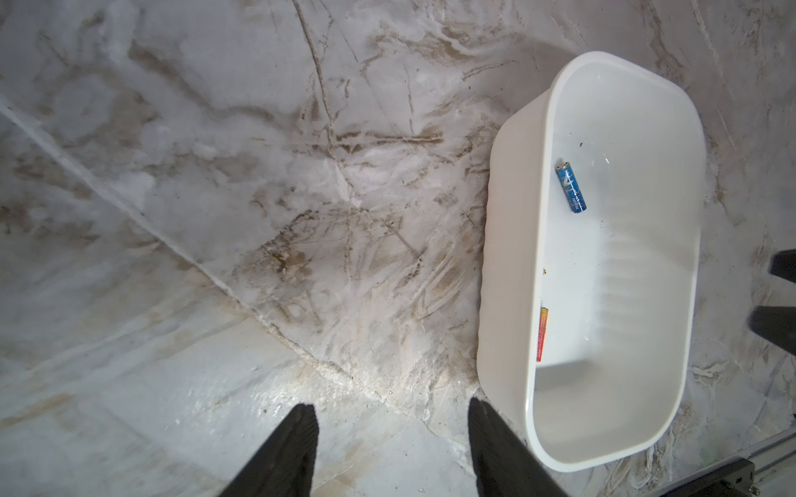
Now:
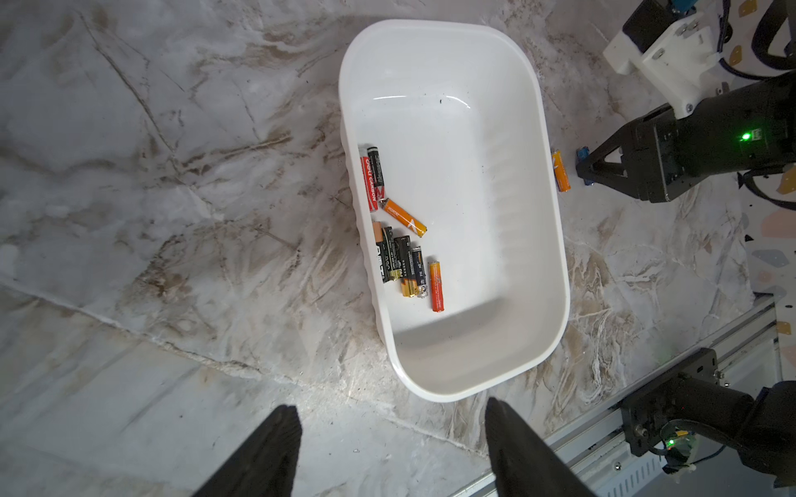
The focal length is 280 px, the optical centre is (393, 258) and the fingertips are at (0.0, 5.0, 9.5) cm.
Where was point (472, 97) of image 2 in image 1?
[612, 150]
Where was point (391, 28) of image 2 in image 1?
[604, 61]
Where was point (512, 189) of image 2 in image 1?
[632, 253]
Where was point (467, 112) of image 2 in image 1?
[601, 164]
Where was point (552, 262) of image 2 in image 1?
[673, 347]
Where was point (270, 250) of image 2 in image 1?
[395, 252]
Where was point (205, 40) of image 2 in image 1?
[389, 16]
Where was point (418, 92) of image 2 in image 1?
[566, 129]
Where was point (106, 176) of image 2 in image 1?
[261, 127]
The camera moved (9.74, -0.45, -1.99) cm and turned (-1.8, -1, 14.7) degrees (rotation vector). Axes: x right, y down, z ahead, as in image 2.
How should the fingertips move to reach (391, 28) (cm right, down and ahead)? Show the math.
Match in image 1: (604, 61)
Lens distortion: small
With the camera's turn undone = (604, 61) rotated by (1.8, 1, -14.7) degrees = (557, -5)
Disparity in x = 557 - 391 = 166 px
Pixels from centre = 557 - 393 = 164 px
Depth = (focal length × move right - pixels from centre × move ahead) / disparity = (280 × 9.74 - 164 × (-1.99)) / 166 = (2727.2 - (-326.36)) / 166 = 3053.56 / 166 = 18.4 cm
Right of the camera ≈ -0.1 cm
Down from the camera ≈ -14.2 cm
From the fingertips = (right, down, depth) - fingertips = (-0.1, -14.2, 18.4) - (0.0, 5.0, 9.5) = (-0.1, -19.2, 8.9) cm
Would closing now pinch that exact spot? no
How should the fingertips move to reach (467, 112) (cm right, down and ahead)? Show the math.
Match in image 1: (601, 164)
Lens distortion: small
With the camera's turn undone = (601, 164) rotated by (1.8, 1, -14.7) degrees = (579, 101)
Disparity in x = 579 - 467 = 112 px
Pixels from centre = 579 - 393 = 186 px
Depth = (focal length × move right - pixels from centre × move ahead) / disparity = (280 × 9.74 - 186 × (-1.99)) / 112 = (2727.2 - (-370.14)) / 112 = 3097.34 / 112 = 27.7 cm
Right of the camera ≈ 7.3 cm
Down from the camera ≈ -13.7 cm
From the fingertips = (right, down, depth) - fingertips = (7.3, -13.7, 27.7) - (0.0, 5.0, 9.5) = (7.3, -18.7, 18.2) cm
Would closing now pinch that exact spot? no
